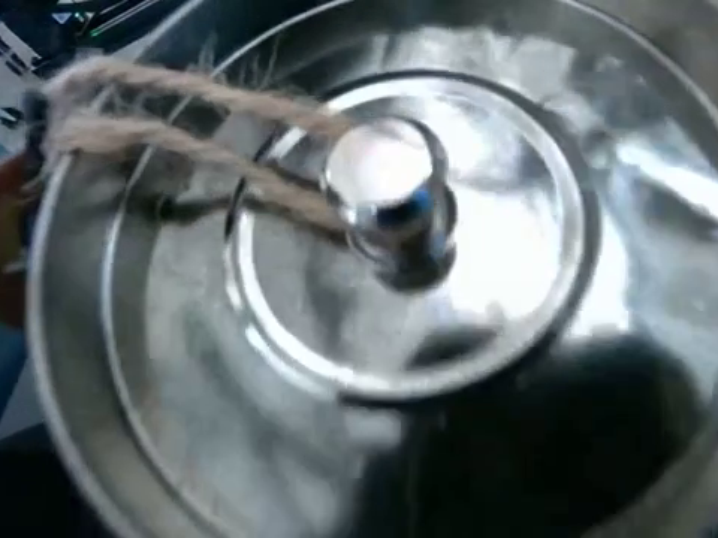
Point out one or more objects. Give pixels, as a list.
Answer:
- knobbed lid (394,189)

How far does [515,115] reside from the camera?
9.6 centimetres

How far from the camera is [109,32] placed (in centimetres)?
47.6

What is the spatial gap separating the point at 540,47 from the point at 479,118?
0.063 feet

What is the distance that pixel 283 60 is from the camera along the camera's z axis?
111 mm

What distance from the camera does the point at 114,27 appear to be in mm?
474

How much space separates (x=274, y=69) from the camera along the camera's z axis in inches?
4.37

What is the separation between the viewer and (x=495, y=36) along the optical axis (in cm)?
10.0

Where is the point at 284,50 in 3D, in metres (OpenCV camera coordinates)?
(-0.017, -0.050, 0.111)

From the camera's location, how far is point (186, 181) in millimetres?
107

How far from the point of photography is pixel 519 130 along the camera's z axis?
9.5 centimetres

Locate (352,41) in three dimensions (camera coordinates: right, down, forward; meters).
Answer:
(-0.001, -0.052, 0.110)
